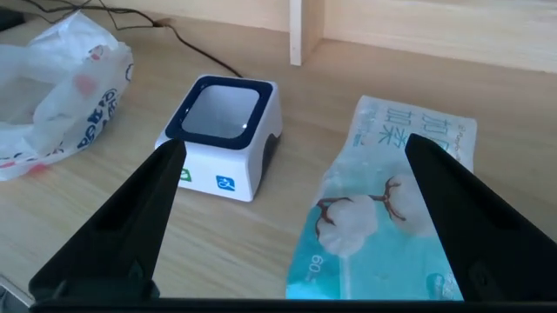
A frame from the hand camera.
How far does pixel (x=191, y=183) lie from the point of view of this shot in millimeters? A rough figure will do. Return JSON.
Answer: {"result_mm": 273}
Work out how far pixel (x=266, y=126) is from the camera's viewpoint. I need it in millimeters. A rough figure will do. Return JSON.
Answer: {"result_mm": 268}
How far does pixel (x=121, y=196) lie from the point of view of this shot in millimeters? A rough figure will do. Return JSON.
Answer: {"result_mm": 83}
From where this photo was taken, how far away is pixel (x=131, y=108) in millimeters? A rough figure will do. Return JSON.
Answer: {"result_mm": 374}
